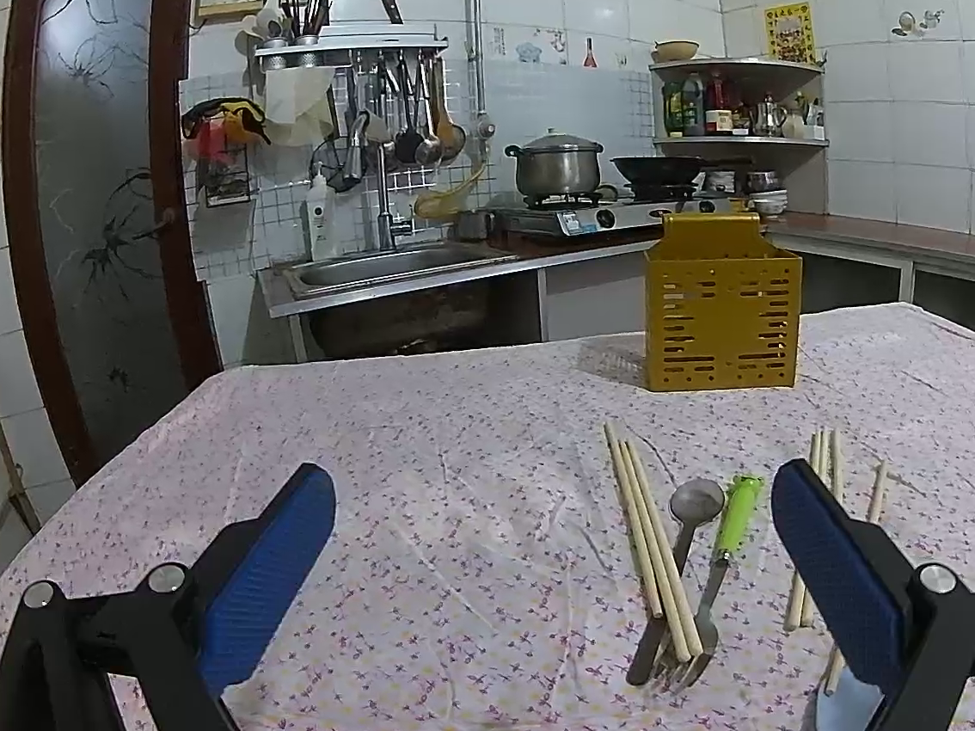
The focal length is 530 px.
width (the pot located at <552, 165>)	24 cm
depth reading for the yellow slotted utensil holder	49 cm
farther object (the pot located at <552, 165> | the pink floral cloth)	the pot
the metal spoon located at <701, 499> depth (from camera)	34 cm
